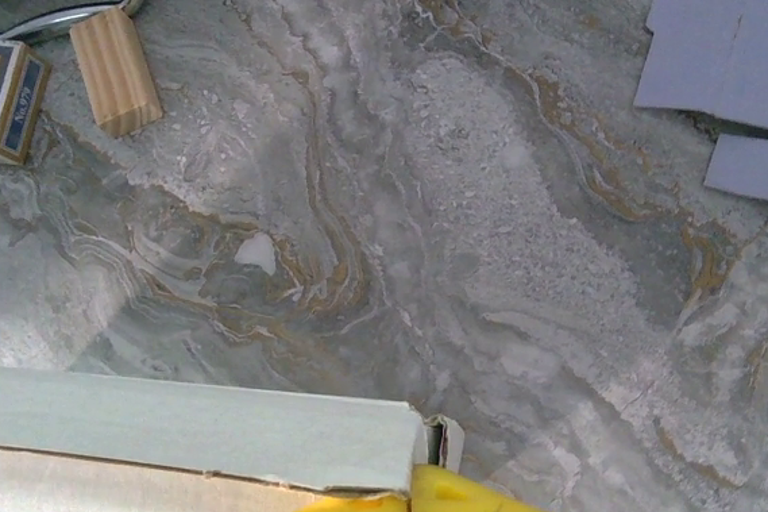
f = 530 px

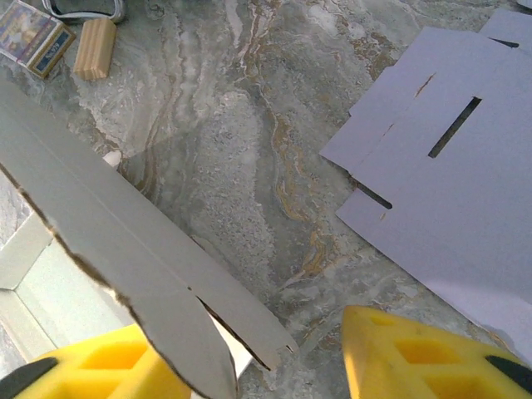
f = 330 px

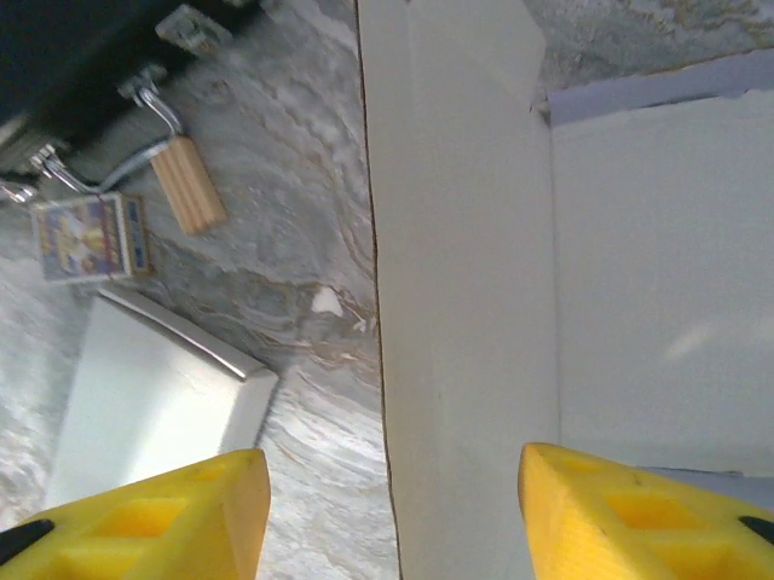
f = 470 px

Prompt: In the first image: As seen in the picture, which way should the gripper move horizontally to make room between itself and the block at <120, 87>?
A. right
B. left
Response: A

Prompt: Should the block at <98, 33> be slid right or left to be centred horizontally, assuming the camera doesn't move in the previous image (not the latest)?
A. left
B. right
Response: B

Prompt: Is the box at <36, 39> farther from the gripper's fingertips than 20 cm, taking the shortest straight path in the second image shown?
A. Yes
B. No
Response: A

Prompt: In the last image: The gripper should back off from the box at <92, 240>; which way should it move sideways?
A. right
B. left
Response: A

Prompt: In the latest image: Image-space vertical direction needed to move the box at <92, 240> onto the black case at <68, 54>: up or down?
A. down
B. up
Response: B

